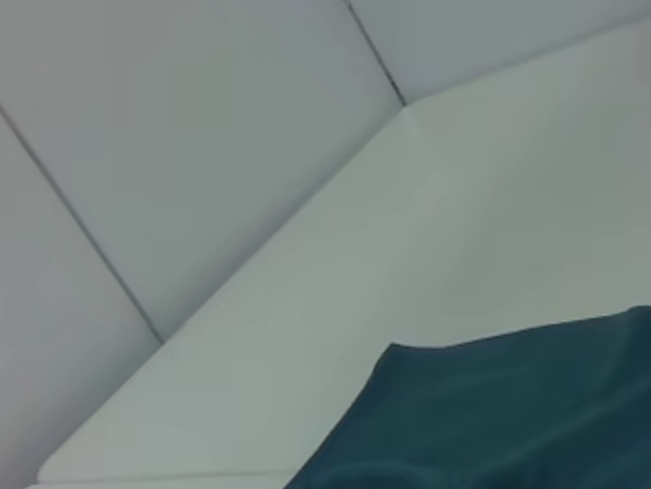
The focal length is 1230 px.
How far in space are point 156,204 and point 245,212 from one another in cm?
9.9

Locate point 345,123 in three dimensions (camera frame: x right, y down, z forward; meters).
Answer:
(0.021, -0.125, 1.274)

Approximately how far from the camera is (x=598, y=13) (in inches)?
44.65

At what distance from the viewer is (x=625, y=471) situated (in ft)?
1.711

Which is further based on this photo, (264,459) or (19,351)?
(19,351)

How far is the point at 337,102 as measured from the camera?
49.92 inches

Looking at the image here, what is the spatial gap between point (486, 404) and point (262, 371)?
283mm

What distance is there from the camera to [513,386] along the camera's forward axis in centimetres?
64.7

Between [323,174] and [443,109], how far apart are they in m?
0.136

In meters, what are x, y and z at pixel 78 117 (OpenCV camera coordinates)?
(-0.217, -0.112, 1.091)

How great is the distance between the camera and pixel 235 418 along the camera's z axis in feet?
2.793

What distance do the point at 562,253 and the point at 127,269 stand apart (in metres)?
0.473

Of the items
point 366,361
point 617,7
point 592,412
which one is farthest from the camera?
point 617,7

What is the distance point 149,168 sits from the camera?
113.1cm

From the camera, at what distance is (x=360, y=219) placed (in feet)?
3.554

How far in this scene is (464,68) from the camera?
1.251 m

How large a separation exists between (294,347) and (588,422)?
36.2cm

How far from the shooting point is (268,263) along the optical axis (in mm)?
1135

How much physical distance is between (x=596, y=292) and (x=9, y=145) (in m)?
0.564

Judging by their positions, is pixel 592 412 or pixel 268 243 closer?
pixel 592 412

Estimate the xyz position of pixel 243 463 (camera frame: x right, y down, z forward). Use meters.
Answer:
(-0.052, 0.140, 0.780)

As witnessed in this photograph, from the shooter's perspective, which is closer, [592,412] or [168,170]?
[592,412]

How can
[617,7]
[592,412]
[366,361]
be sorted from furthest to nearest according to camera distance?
[617,7]
[366,361]
[592,412]
